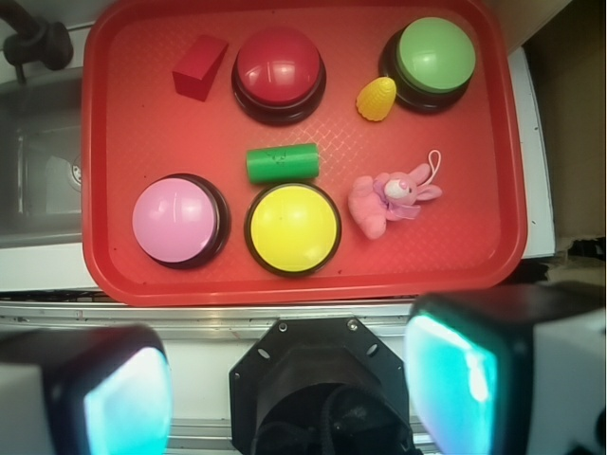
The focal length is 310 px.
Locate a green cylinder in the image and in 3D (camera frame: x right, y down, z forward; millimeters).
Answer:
(282, 163), at (-5, -61, 277)

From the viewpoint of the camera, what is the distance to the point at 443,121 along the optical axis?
30.1 centimetres

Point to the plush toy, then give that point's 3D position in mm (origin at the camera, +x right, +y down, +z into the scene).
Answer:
(385, 202), at (86, -26, 278)

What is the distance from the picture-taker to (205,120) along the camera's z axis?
30.2 centimetres

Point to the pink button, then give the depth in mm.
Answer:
[178, 219], 267 mm

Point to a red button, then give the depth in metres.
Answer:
[278, 71], 0.269 metres

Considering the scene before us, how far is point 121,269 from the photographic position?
11.75 inches

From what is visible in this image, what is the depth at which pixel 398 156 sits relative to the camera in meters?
0.300

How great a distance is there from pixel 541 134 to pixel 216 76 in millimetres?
340

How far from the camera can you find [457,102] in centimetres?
30.1

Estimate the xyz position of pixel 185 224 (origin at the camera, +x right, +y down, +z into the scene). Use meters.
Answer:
(-0.088, -0.007, 0.268)

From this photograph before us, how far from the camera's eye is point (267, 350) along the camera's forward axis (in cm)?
27.7

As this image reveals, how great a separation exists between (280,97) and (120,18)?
0.192 metres

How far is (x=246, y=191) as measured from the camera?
30.0 centimetres

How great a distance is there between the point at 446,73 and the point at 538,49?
14.6cm

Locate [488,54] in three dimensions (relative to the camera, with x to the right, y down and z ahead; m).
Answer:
(0.205, -0.182, 0.299)

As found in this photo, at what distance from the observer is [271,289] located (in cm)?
28.7

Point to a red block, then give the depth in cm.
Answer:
(199, 67), 28.6 cm

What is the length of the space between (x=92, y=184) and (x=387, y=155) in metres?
0.283

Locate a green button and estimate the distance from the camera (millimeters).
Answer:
(433, 59), 268 millimeters
